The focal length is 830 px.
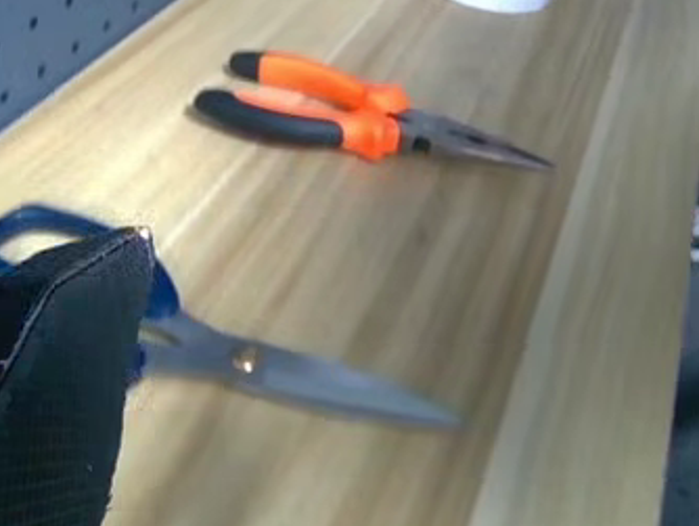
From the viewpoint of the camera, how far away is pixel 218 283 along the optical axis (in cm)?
30.2

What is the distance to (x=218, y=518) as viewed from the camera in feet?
0.785

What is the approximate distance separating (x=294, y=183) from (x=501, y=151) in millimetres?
94

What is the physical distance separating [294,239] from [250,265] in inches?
0.85

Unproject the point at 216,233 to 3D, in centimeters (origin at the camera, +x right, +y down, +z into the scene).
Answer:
(-5.1, -1.2, 32.1)

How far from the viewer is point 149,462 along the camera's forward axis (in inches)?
9.84

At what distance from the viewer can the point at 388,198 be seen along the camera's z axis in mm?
344

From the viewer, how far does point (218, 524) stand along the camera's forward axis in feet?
0.781

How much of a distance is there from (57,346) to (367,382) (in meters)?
0.200

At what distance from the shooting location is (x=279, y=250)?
1.040ft

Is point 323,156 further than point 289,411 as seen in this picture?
Yes

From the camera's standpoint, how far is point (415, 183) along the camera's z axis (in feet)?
1.154

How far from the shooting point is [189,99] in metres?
0.382

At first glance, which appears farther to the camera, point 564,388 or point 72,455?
point 564,388

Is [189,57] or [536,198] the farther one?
[189,57]

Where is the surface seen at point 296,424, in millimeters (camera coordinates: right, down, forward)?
(-17, 50, 263)

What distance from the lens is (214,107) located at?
363mm

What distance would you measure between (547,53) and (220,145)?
0.197 metres

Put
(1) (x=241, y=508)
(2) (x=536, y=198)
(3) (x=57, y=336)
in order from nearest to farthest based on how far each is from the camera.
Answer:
(3) (x=57, y=336)
(1) (x=241, y=508)
(2) (x=536, y=198)

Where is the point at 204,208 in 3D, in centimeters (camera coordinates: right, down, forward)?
(-5.8, -2.2, 33.0)

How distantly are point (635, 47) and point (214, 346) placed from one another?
1.038 ft

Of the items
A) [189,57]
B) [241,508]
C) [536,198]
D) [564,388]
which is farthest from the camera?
[189,57]

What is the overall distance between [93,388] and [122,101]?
31.3 cm
